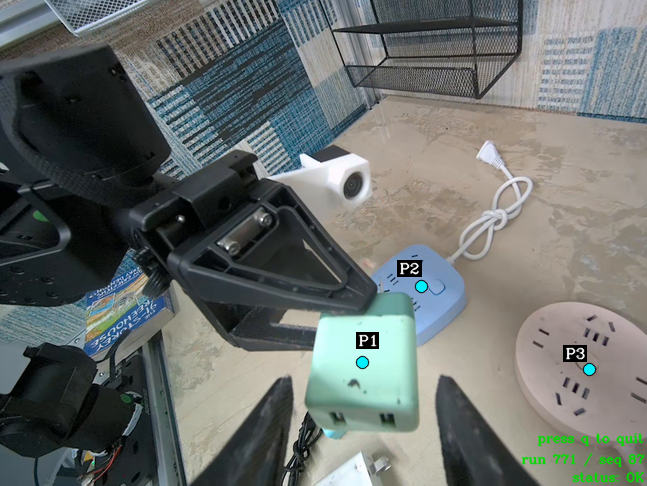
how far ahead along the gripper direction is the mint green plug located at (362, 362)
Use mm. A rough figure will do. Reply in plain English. Approx. 9 millimeters.
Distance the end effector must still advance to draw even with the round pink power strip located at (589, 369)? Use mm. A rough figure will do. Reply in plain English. Something like 89 millimeters.
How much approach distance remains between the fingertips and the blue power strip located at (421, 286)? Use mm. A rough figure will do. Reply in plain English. 195 millimeters or so.
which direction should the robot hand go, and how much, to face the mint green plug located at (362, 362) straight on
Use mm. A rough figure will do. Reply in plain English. That's 1 millimeter to the left and 6 millimeters up.
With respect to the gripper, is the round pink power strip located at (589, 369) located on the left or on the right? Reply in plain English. Looks like right.
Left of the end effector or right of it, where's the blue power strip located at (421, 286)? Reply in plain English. Right for the blue power strip located at (421, 286).
